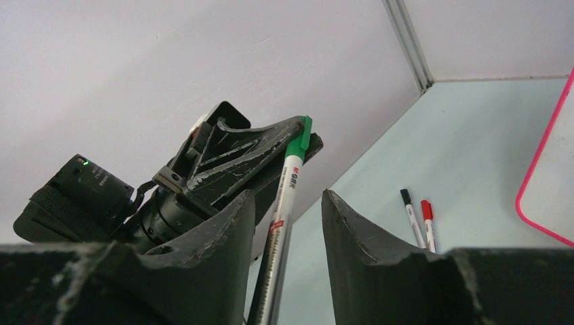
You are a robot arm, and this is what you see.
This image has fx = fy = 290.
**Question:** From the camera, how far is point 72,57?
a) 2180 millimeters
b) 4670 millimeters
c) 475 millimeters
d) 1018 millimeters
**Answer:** c

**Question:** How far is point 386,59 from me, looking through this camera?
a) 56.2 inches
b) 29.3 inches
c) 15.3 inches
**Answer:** b

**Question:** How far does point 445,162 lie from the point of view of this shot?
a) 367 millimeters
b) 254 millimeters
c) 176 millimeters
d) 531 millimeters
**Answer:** d

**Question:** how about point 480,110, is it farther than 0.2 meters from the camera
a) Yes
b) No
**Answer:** a

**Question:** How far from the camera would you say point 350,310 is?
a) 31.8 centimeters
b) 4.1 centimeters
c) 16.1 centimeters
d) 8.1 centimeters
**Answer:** d

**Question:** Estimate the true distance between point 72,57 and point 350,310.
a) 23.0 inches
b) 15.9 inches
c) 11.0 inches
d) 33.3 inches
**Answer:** a

